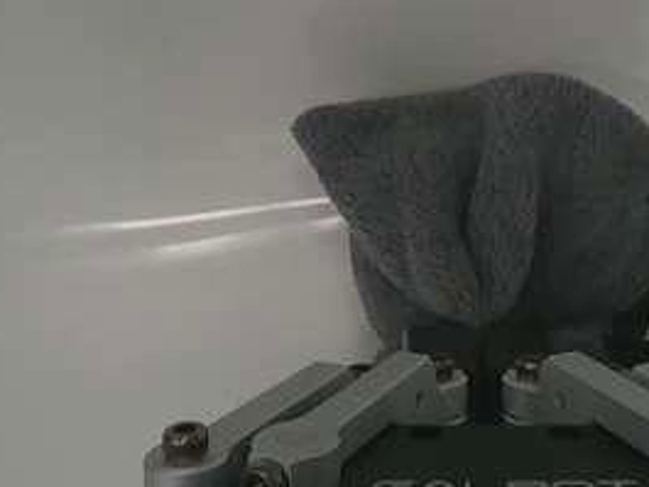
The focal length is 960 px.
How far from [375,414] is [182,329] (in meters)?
0.140

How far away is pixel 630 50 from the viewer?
0.755ft

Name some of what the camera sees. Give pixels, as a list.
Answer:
- dark grey towel (498, 214)

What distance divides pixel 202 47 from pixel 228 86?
0.043 ft

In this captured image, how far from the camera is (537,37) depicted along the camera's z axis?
9.11 inches

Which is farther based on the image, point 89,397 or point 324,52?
point 89,397

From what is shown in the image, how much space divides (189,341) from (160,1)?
96 mm

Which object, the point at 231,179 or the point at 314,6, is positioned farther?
the point at 231,179

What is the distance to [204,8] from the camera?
233mm

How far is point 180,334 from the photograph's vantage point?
0.277 meters

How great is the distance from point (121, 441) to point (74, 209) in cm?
6.5

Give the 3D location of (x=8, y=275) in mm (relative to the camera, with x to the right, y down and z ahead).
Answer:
(-89, 8, 284)

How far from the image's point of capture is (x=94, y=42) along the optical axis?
0.242 metres

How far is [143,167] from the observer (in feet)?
0.876

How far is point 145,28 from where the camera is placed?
0.238 metres

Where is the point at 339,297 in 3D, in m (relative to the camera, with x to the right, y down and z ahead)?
(0.004, 0.014, 0.268)

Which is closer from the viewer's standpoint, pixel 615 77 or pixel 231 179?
pixel 615 77

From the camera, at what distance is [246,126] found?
257 millimetres
